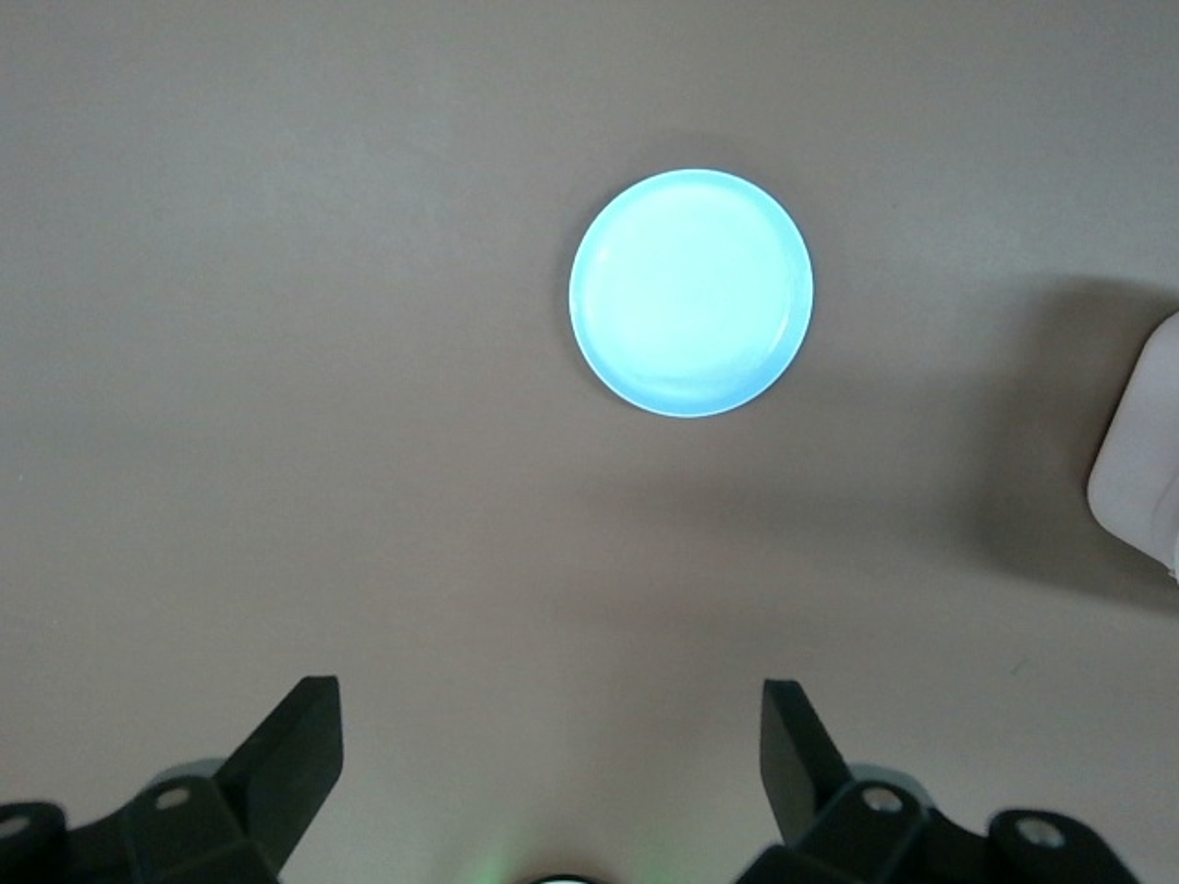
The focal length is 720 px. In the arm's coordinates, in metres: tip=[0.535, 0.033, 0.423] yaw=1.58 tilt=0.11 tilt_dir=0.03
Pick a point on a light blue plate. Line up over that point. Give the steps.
Light blue plate: at (689, 284)
Where the gripper would land: (581, 421)
Error right in the image ≈ 0.087 m
Error up in the image ≈ 0.108 m
Image right, in the arm's axes = (cos(yaw), sin(yaw)) = (cos(1.58), sin(1.58)) = (-0.009, 1.000)
Image up, in the arm's axes = (-sin(yaw), cos(yaw)) = (-1.000, -0.009)
Move = error right × image right + error up × image up = 0.087 × (-0.009, 1.000) + 0.108 × (-1.000, -0.009) = (-0.109, 0.086) m
New position = tip + move = (0.535, 0.033) + (-0.109, 0.086) = (0.426, 0.119) m
Length of the move = √((-0.109)² + 0.086²) = 0.139 m
Lined up to begin with (within 0.02 m)? 0.139 ≥ 0.02, so no
